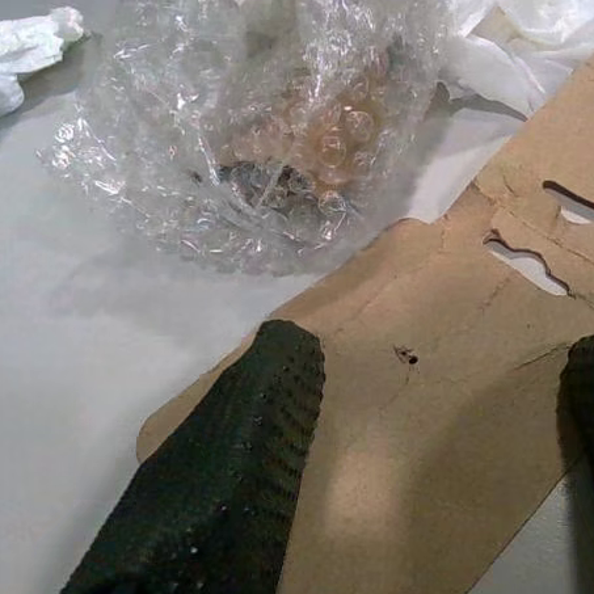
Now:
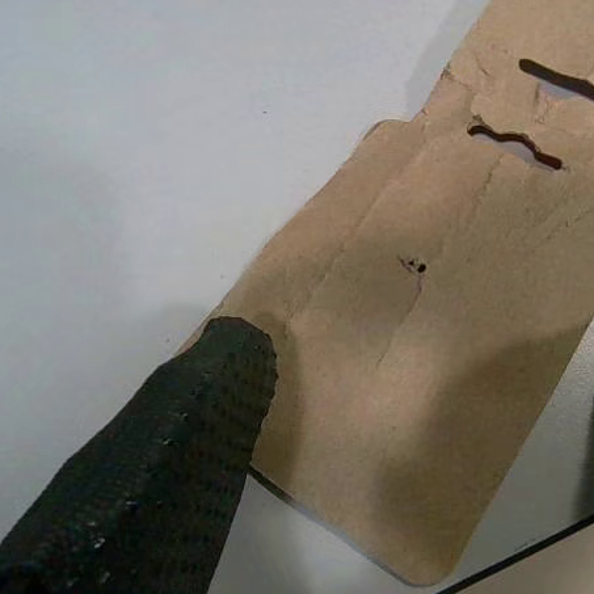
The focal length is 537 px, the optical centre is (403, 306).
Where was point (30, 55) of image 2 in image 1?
out of view
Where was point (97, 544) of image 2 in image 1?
on the gripper
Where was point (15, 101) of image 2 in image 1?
out of view
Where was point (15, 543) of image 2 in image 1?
on the gripper
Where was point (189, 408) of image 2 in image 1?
on the gripper
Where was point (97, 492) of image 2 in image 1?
on the gripper
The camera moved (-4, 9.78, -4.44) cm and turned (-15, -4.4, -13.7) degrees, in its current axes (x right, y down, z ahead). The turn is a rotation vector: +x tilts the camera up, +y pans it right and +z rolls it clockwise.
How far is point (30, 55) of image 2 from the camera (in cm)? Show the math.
Match in image 1: out of view, so can't triangulate
Depth by eye ≈ 14.7 cm
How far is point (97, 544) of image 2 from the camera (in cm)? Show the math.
Match in image 1: it moves with the camera, so can't triangulate
Depth by eye ≈ 5.3 cm
